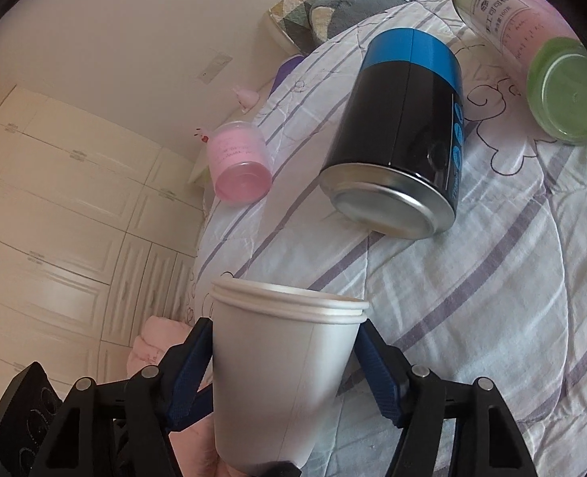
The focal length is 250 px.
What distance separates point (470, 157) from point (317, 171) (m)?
0.116
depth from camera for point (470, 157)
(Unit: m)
0.104
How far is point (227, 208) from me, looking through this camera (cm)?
28.2
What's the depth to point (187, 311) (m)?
1.268
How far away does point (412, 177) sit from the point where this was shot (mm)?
74
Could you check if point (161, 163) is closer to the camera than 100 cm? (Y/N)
N
